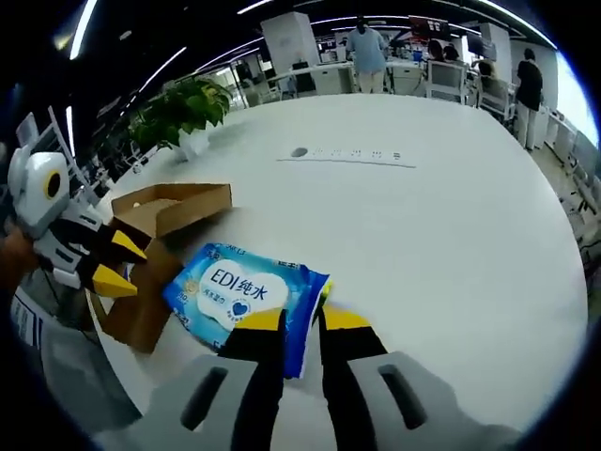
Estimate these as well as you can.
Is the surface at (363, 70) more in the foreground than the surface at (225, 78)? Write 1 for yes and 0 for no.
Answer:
1
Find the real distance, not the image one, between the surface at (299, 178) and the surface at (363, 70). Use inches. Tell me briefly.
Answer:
It comes to 96.2 inches.
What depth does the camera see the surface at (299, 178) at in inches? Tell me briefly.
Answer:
Depth: 14.1 inches.
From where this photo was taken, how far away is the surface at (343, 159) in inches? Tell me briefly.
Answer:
I'd say 14.6 inches.
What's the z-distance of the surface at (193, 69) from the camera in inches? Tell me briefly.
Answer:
Around 165.7 inches.
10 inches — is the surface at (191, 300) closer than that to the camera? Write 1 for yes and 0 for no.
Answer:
1
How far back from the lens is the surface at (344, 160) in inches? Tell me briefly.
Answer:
14.4 inches from the camera.
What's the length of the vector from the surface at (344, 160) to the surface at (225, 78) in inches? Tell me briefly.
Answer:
Straight line: 259.1 inches.
